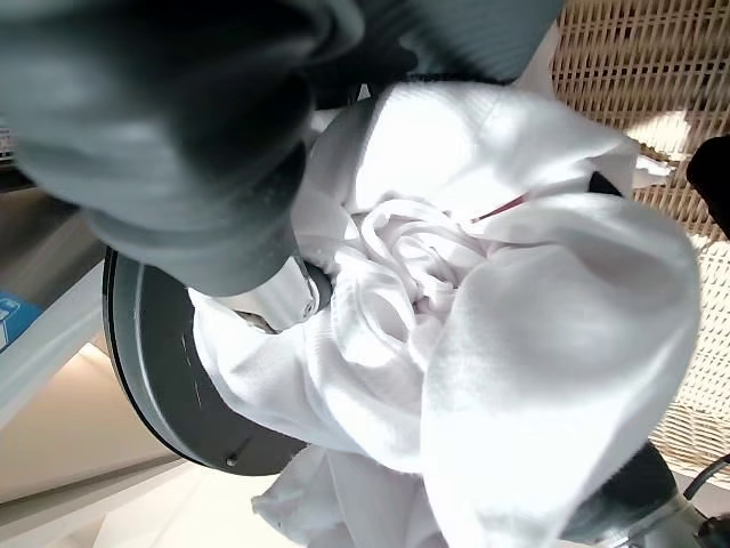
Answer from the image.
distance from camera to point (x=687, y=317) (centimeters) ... 8.9
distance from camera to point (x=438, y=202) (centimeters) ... 10.1
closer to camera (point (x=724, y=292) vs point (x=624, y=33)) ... point (x=624, y=33)
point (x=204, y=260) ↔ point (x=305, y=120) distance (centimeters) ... 3.4
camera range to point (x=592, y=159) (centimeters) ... 9.5
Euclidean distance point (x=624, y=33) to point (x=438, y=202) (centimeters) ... 28.6
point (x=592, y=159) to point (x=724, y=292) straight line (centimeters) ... 36.9
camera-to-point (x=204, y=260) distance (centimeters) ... 7.4
